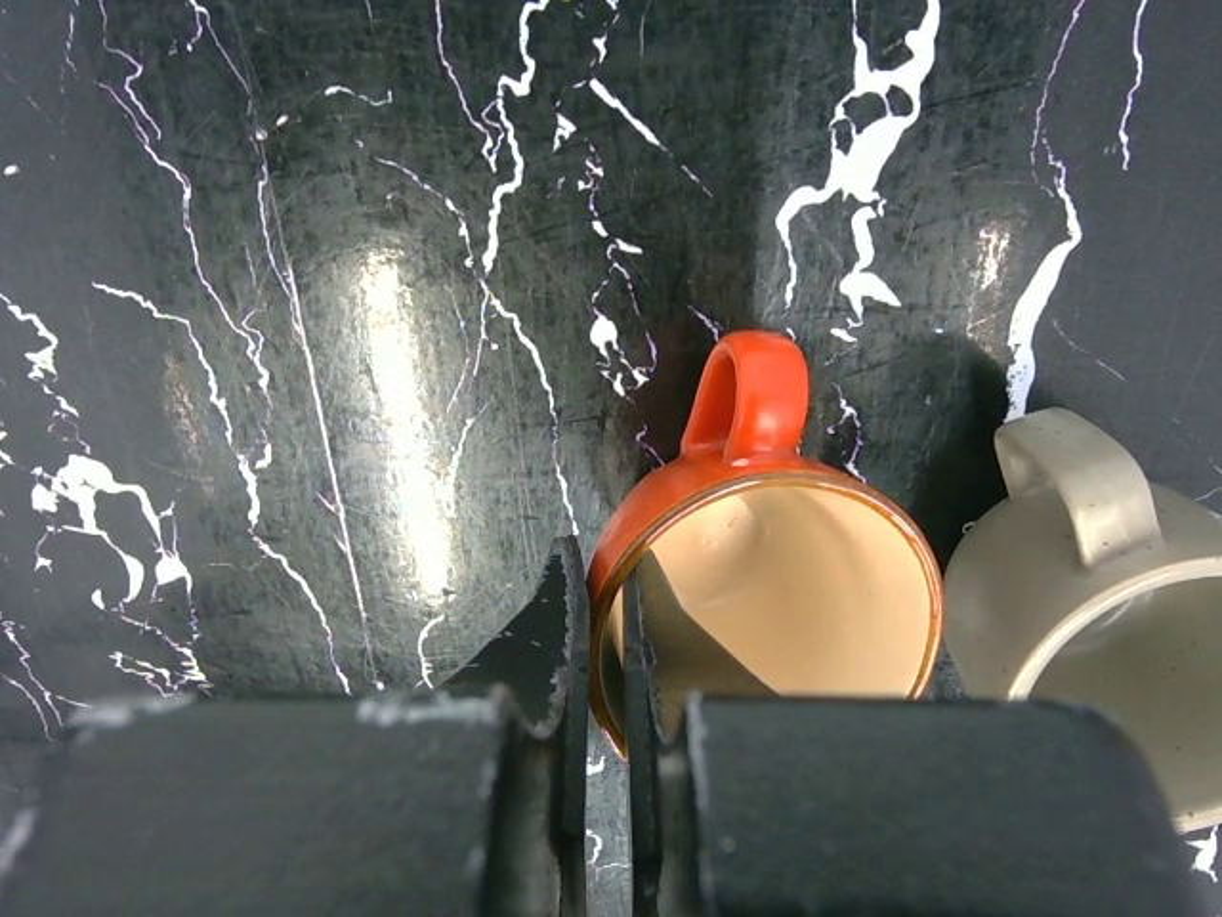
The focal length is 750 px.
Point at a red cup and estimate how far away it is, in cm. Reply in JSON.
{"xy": [764, 575], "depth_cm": 15.7}
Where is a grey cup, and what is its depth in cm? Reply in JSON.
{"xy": [1089, 591], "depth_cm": 13.0}
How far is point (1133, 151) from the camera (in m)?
0.146
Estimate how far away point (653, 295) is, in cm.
16.0
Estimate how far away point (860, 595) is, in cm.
14.4
